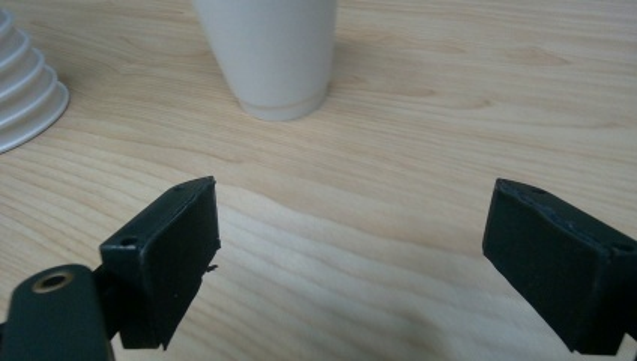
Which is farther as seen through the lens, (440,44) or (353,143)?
(440,44)

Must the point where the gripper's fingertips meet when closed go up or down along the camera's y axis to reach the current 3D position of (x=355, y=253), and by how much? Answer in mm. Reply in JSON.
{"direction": "down", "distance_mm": 25}

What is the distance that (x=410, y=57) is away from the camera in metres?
0.24

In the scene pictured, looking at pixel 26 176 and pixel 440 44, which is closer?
pixel 26 176

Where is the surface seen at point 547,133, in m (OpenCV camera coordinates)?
(0.128, -0.026, 0.181)

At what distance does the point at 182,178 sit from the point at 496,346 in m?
0.16

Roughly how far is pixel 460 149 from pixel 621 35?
18.3 cm

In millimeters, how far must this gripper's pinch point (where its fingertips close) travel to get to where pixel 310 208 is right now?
48

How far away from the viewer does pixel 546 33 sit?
250 mm

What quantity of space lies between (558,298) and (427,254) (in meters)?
0.07

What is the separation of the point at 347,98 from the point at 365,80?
2.4 cm

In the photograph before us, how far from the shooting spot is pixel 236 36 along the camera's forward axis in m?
0.16

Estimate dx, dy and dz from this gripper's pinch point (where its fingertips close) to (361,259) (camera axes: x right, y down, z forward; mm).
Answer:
(10, 27, 28)

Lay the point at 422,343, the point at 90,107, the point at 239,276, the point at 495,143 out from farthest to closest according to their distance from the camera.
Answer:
the point at 90,107
the point at 495,143
the point at 239,276
the point at 422,343

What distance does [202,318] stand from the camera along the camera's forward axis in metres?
0.13

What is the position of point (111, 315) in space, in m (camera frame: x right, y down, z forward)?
(-0.039, 0.025, 0.061)

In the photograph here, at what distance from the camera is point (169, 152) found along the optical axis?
0.19 metres

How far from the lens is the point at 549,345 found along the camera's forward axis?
11.5 centimetres

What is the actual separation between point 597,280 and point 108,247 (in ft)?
0.30

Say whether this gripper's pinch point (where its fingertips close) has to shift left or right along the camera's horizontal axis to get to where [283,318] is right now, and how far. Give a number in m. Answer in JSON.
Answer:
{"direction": "left", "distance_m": 0.022}

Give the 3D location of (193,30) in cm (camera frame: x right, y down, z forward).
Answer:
(-11.2, -13.4, 29.1)

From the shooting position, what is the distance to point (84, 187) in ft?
0.58

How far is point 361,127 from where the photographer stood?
0.19 metres

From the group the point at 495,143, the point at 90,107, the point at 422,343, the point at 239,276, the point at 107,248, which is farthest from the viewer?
the point at 90,107

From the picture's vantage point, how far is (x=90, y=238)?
155 millimetres

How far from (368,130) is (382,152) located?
2.0 cm
